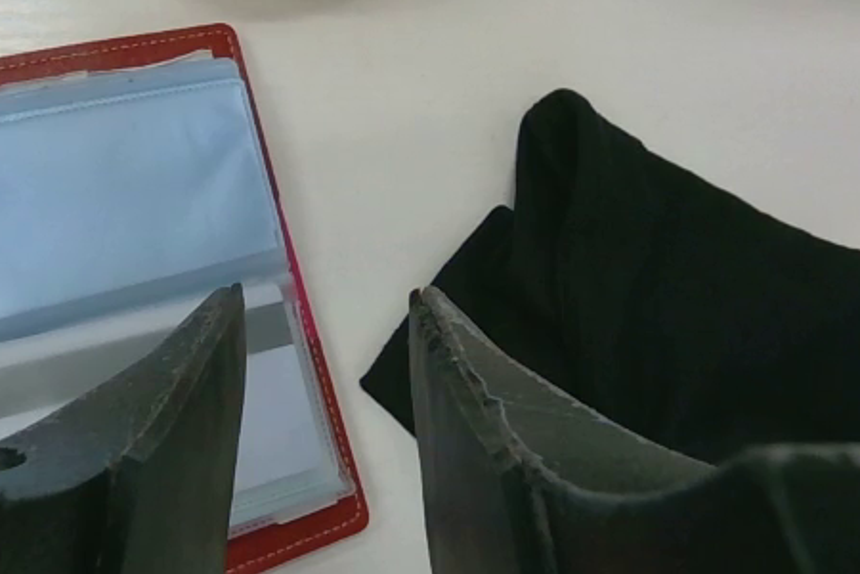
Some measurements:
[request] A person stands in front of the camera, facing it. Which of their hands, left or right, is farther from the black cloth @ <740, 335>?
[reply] Right
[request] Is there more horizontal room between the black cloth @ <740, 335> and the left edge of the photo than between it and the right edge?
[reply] Yes
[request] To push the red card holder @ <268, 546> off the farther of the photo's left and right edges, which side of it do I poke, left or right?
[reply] Left
